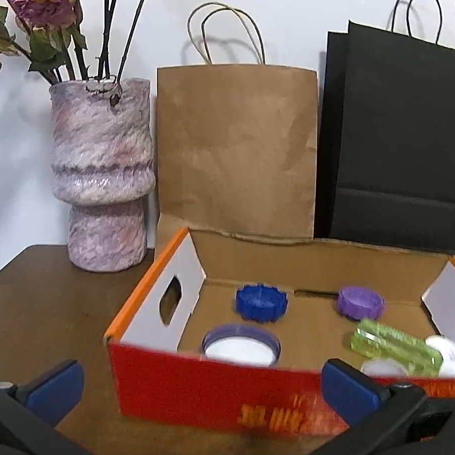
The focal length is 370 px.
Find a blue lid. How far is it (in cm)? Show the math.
Position in the image: (259, 303)
Opposite edges: (235, 303), (287, 303)
Size in pixels = 287 - 235 = 52 px
Physical size: about 5.4 cm
Depth = focal length * physical size / size in pixels = 370 * 5.4 / 52 = 38.4 cm
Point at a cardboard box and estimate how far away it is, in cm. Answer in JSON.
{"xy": [167, 382], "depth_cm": 23.2}
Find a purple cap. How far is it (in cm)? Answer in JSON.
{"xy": [359, 303], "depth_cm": 37.8}
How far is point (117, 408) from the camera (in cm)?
26.7
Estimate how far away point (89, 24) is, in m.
0.437
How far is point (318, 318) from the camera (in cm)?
38.9
